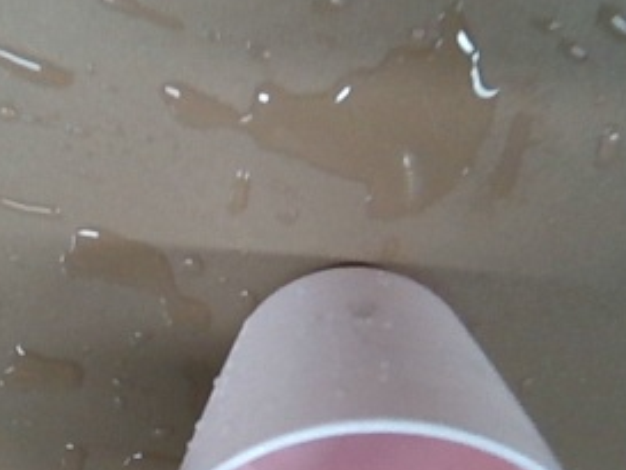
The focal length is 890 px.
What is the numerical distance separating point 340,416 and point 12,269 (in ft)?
0.357

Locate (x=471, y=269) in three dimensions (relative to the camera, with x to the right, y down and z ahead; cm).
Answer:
(3.6, 0.8, 21.2)

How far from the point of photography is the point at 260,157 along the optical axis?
0.654 ft

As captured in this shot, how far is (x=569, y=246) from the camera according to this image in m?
0.211

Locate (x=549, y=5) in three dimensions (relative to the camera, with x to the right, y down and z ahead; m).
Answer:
(0.047, -0.046, 0.190)

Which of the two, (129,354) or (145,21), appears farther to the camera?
(129,354)

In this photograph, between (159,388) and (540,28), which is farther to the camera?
(159,388)

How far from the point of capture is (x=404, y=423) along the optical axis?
12.9 cm

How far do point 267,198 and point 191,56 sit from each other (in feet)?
0.117

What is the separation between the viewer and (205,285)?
0.211 meters

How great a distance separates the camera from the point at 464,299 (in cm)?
21.5

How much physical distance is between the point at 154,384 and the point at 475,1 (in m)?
0.116

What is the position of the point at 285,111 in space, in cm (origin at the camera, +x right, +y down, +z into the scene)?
(-0.6, -2.6, 19.6)

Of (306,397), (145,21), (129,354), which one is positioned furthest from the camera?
(129,354)

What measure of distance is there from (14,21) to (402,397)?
0.114 metres

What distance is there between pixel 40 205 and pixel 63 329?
32mm

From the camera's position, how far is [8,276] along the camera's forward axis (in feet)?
0.680

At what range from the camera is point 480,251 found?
8.28 inches

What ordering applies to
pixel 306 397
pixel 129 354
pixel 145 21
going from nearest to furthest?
pixel 306 397
pixel 145 21
pixel 129 354

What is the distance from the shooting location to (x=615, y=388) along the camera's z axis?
225 mm

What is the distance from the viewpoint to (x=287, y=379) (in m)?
0.149

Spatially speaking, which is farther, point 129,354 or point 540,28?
point 129,354

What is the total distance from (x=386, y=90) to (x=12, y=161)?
8.4 cm
